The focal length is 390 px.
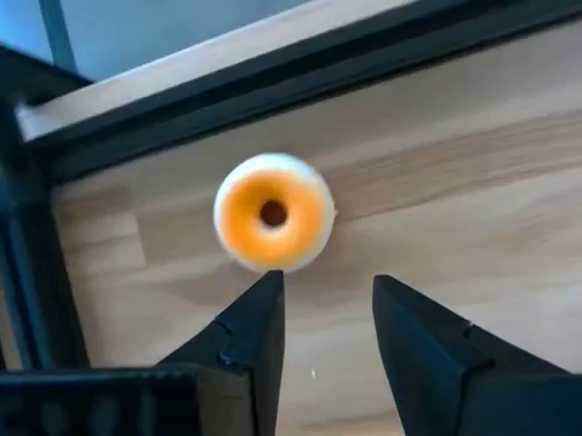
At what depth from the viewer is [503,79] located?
0.181 metres

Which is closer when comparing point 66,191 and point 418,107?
point 418,107

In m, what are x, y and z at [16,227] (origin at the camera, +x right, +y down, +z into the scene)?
(-0.147, 0.005, 0.212)

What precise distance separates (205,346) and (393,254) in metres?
0.140

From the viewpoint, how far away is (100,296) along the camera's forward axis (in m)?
0.223

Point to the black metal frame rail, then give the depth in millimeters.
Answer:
(307,67), 197 millimeters

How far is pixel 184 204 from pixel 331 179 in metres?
0.080

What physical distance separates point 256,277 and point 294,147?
7.0cm

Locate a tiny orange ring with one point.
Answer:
[272,227]

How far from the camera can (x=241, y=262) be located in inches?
7.32

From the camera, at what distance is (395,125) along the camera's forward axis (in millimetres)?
191

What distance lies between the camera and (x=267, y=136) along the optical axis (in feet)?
0.670

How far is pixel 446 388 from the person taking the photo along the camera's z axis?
6.5cm

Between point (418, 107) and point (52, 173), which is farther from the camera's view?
point (52, 173)

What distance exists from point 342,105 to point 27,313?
202mm

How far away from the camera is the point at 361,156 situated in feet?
0.637

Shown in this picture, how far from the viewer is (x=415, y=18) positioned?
0.605ft

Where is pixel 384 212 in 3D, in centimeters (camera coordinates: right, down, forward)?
(4.6, -0.3, 19.1)
